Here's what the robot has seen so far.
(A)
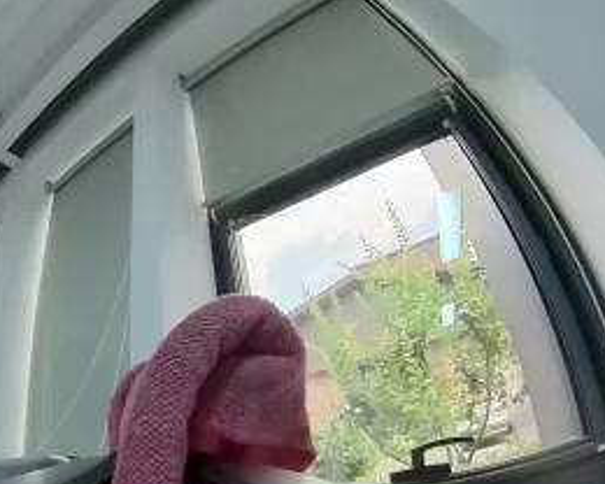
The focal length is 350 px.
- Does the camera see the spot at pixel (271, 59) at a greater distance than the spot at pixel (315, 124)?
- Yes
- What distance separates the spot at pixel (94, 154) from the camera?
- 147.7 cm
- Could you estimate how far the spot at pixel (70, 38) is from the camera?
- 127.0 cm
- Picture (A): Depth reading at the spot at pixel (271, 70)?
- 118.4 cm
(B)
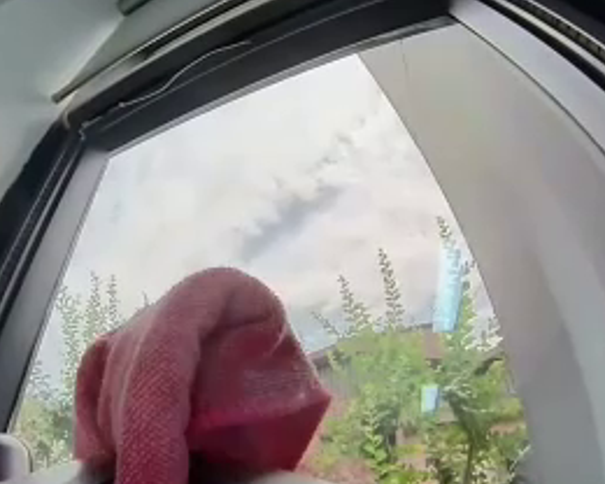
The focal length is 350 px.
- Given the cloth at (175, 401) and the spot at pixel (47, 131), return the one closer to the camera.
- The cloth at (175, 401)
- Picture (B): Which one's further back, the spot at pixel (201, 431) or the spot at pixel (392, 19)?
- The spot at pixel (392, 19)
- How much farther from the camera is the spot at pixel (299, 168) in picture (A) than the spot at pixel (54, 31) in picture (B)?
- 37.9 cm
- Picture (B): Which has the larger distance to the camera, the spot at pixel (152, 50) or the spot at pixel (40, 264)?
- The spot at pixel (152, 50)
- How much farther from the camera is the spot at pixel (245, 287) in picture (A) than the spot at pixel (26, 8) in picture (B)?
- 42.6 cm
